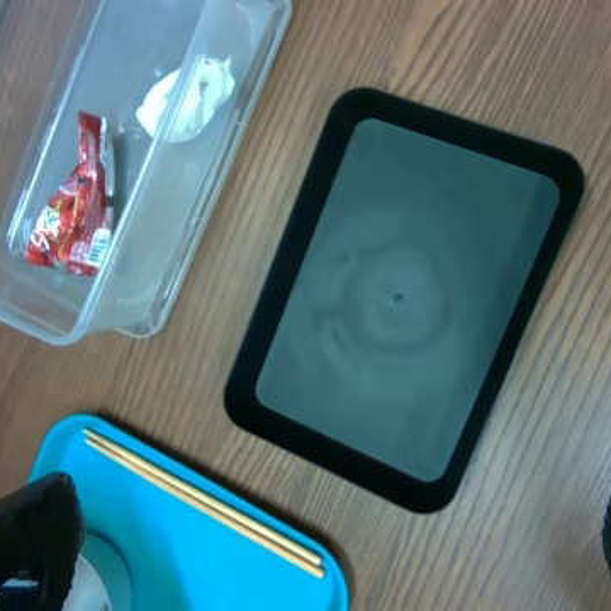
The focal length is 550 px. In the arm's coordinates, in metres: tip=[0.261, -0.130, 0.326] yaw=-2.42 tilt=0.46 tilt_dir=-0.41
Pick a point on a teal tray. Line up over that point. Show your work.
Teal tray: pixel (199, 567)
Where the gripper would land: (434, 343)
Error right in the image ≈ -0.198 m
Error up in the image ≈ -0.198 m
Image right, in the arm's axes = (cos(yaw), sin(yaw)) = (cos(-2.42), sin(-2.42)) = (-0.751, -0.661)
Image up, in the arm's axes = (-sin(yaw), cos(yaw)) = (0.661, -0.751)
Move = error right × image right + error up × image up = -0.198 × (-0.751, -0.661) + (-0.198) × (0.661, -0.751) = (0.018, 0.280) m
Goal = tip + move = (0.261, -0.130) + (0.018, 0.280) = (0.279, 0.150) m
Distance to move = √(0.018² + 0.280²) = 0.281 m
Lined up to begin with (within 0.02 m)? 0.281 ≥ 0.02, so no
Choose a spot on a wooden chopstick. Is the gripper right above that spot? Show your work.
Wooden chopstick: pixel (202, 501)
Where the gripper would land: (434, 343)
Error right in the image ≈ -0.192 m
Error up in the image ≈ -0.138 m
Image right, in the arm's axes = (cos(yaw), sin(yaw)) = (cos(-2.42), sin(-2.42)) = (-0.751, -0.661)
Image up, in the arm's axes = (-sin(yaw), cos(yaw)) = (0.661, -0.751)
Move = error right × image right + error up × image up = -0.192 × (-0.751, -0.661) + (-0.138) × (0.661, -0.751) = (0.053, 0.231) m
Goal = tip + move = (0.261, -0.130) + (0.053, 0.231) = (0.314, 0.101) m
Distance to move = √(0.053² + 0.231²) = 0.237 m
Lined up (within 0.02 m)? 0.237 ≥ 0.02, so no
